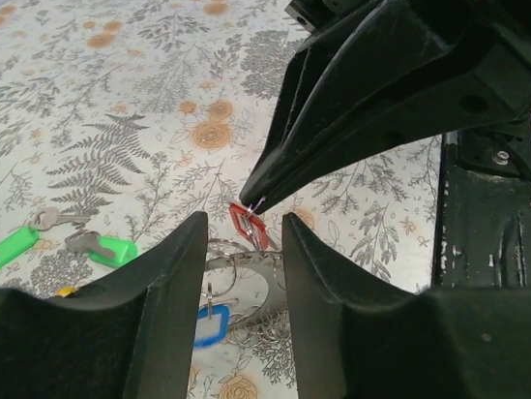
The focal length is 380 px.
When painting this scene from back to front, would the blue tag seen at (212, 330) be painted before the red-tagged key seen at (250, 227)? yes
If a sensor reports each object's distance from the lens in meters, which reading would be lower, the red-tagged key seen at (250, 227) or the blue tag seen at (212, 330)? the red-tagged key
